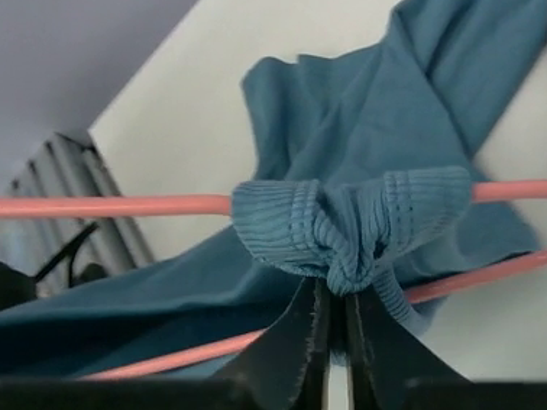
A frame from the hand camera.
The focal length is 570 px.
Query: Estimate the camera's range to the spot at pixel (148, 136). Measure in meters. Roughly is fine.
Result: 0.56 m
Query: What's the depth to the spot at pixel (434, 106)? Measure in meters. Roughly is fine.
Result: 0.35 m
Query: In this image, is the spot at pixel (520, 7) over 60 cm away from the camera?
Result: no
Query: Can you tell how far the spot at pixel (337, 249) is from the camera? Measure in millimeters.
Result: 118 mm
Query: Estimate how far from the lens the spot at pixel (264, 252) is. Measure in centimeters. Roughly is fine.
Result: 13 cm
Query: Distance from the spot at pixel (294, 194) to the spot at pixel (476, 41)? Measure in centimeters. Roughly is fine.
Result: 28 cm
